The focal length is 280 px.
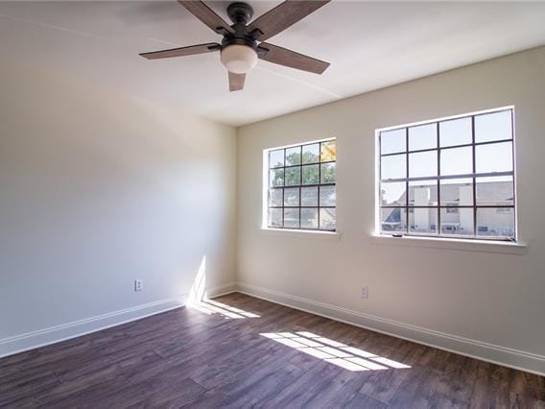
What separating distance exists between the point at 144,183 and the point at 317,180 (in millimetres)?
2157

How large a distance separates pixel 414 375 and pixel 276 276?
2.03 metres

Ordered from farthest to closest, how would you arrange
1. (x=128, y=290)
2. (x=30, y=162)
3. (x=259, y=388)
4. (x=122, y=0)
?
(x=128, y=290)
(x=30, y=162)
(x=259, y=388)
(x=122, y=0)

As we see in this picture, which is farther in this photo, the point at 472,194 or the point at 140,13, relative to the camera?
the point at 472,194

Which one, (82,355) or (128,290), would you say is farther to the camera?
(128,290)

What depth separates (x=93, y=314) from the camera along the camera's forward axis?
9.58 ft

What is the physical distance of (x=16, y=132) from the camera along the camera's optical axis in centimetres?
247

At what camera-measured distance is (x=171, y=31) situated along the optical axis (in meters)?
2.05

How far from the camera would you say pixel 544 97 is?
2.34m

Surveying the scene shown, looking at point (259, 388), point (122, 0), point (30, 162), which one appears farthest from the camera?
point (30, 162)

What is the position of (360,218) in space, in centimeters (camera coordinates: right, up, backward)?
(98, -16, -325)

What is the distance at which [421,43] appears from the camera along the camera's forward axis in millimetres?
2254

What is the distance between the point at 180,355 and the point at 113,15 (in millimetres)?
2705

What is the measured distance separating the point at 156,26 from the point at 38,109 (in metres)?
1.55

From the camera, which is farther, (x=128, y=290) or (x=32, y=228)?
(x=128, y=290)

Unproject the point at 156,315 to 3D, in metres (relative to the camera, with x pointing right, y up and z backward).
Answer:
(-1.41, -1.34, -3.39)

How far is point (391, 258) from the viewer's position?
301 cm

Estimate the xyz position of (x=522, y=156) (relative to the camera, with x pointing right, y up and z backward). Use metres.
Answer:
(2.04, 0.40, -2.41)

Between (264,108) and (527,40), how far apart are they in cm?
249

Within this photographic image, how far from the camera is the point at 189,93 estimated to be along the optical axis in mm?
3159

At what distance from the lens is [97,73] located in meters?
2.68

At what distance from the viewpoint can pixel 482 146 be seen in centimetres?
266

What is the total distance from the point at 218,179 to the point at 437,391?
3422mm
